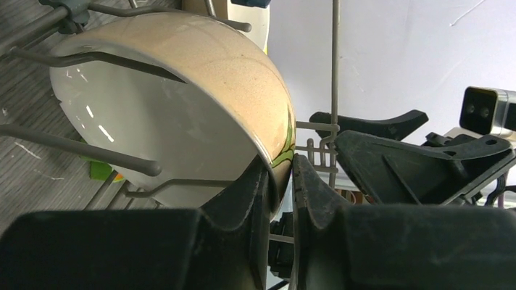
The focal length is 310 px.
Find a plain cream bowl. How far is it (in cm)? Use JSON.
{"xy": [198, 125], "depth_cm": 17.8}
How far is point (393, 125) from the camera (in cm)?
31.1
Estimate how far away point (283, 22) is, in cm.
54.8
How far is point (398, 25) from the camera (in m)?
0.505
